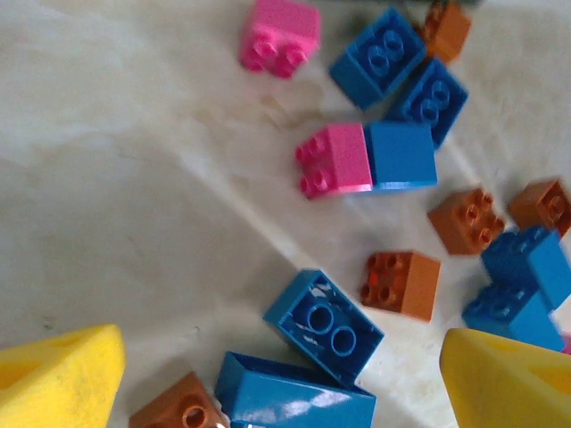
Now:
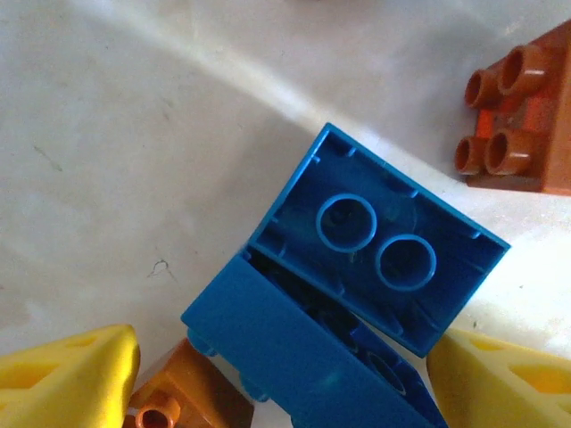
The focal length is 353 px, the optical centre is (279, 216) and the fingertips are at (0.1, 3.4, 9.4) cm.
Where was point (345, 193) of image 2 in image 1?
[321, 304]
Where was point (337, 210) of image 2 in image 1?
[316, 312]
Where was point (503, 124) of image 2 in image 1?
[384, 281]
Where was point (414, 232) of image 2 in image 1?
[348, 325]
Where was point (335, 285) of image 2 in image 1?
[314, 351]
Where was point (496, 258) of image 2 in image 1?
[379, 340]
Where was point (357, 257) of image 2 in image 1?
[323, 337]
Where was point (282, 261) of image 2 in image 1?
[291, 336]
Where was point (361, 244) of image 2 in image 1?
[326, 330]
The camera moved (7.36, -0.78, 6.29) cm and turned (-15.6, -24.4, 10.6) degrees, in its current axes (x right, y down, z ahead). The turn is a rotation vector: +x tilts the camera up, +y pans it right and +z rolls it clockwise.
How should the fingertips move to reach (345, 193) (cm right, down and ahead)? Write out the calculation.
Match in image 1: (321, 304)
Lens distortion: small
Corrected for the turn = (321, 304) rotated by (15.6, 24.4, -10.6) degrees = (498, 186)
Shift in x = 498 - 345 = 153 px
Pixels from centre = 498 - 279 = 219 px
Depth = (focal length · move right - pixels from centre · move ahead) / shift = (353 · 7.36 - 219 · 6.29) / 153 = (2598.08 - 1377.51) / 153 = 1220.57 / 153 = 8.0 cm
Right of the camera = (x - centre x) · depth / focal length = (345 - 279) · 8.0 / 353 = 1.5 cm
Down from the camera = (y - centre y) · depth / focal length = (193 - 216) · 8.0 / 353 = -0.5 cm
Offset = (right, down, depth) - fingertips = (1.5, -0.5, 8.0) - (0.1, 3.4, 9.4) = (1.4, -3.9, -1.4) cm
If I closed now, would that point be between the fingertips? no
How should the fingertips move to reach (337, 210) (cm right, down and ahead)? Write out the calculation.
Match in image 1: (316, 312)
Lens distortion: small
Corrected for the turn = (316, 312) rotated by (15.6, 24.4, -10.6) degrees = (492, 195)
Shift in x = 492 - 337 = 155 px
Pixels from centre = 492 - 279 = 213 px
Depth = (focal length · move right - pixels from centre · move ahead) / shift = (353 · 7.36 - 213 · 6.29) / 155 = (2598.08 - 1339.77) / 155 = 1258.31 / 155 = 8.1 cm
Right of the camera = (x - centre x) · depth / focal length = (337 - 279) · 8.1 / 353 = 1.3 cm
Down from the camera = (y - centre y) · depth / focal length = (210 - 216) · 8.1 / 353 = -0.1 cm
Offset = (right, down, depth) - fingertips = (1.3, -0.1, 8.1) - (0.1, 3.4, 9.4) = (1.2, -3.5, -1.3) cm
If I closed now, would that point be between the fingertips? no
